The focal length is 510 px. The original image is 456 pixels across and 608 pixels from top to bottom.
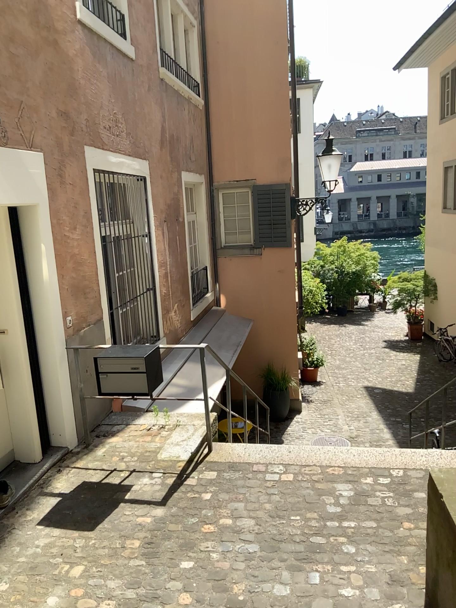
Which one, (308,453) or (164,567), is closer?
(164,567)

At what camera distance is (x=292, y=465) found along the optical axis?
3.80m

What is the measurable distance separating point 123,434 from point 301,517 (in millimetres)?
1906

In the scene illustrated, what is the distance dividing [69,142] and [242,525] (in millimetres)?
3328

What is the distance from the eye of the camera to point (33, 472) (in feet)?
12.4

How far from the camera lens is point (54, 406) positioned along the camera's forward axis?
4223mm

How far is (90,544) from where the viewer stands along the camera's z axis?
3027 mm

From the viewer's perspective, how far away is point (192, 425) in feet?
15.0

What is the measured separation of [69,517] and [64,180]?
264 cm

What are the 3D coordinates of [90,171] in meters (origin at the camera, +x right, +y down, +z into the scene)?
(-1.29, -1.22, 4.72)

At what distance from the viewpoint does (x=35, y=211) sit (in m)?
3.70

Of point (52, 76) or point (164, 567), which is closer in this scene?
point (164, 567)

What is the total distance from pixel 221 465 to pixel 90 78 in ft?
11.9

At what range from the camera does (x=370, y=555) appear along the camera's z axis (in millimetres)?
2791

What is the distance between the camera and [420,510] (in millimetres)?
3182

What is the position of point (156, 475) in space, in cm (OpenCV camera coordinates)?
(-54, 129, 376)

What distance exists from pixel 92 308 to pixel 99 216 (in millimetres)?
906

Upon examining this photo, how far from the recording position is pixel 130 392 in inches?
151

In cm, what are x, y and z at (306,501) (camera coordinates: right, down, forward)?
(51, 131, 333)

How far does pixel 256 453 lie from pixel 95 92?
3590 mm
